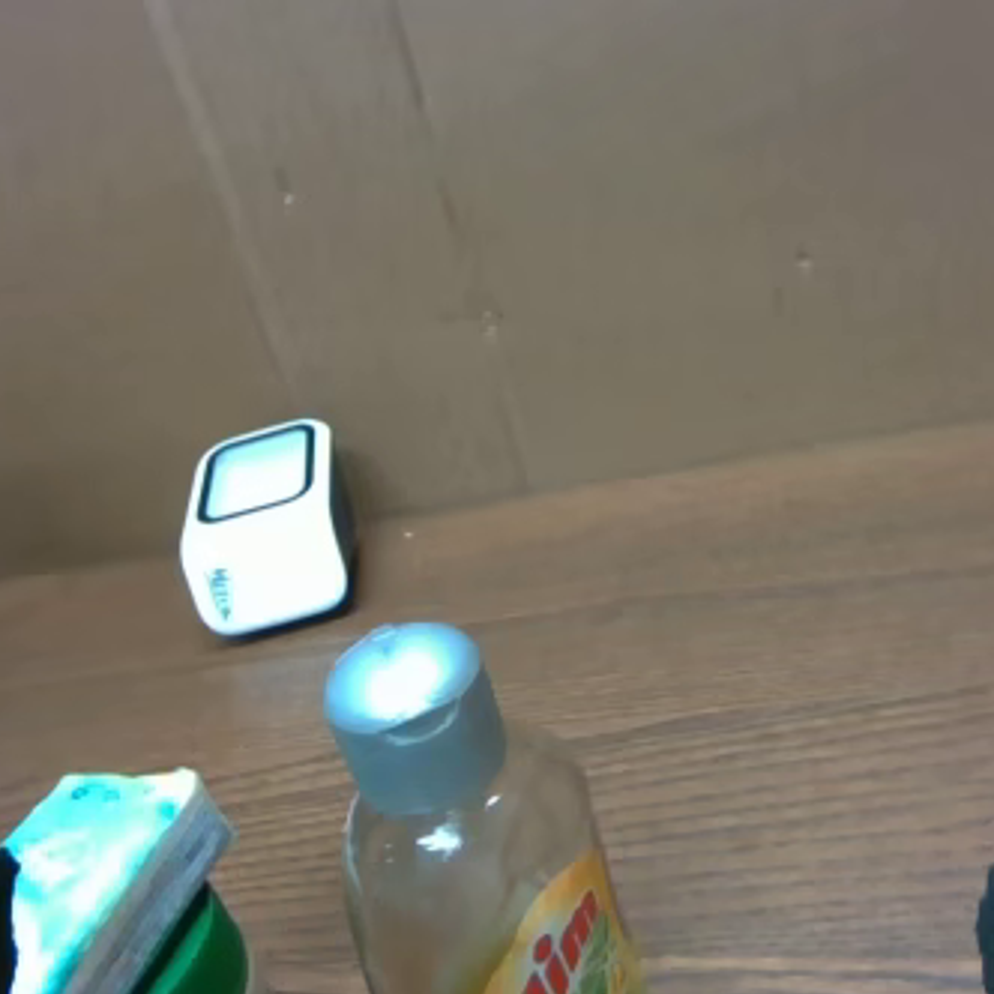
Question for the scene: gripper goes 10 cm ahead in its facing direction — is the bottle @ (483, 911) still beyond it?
no
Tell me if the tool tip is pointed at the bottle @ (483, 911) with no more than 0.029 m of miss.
no
